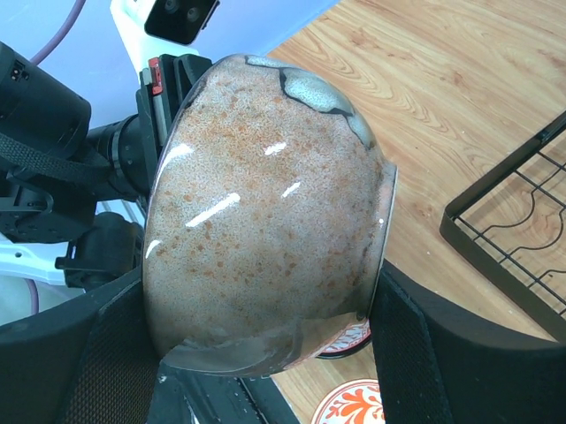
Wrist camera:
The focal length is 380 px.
Point [164, 235] has a depth from the camera of 10 centimetres.
The camera sees point [487, 188] at a depth of 43 centimetres.
Comparing how far point [533, 171] and point [85, 257] are from the camera, the nearer is point [85, 257].
Point [313, 277] has a depth from the camera of 11 centimetres.
The camera's distance to point [324, 320] comes out to 11 centimetres.
In camera coordinates, point [380, 71] has a depth of 60 centimetres.
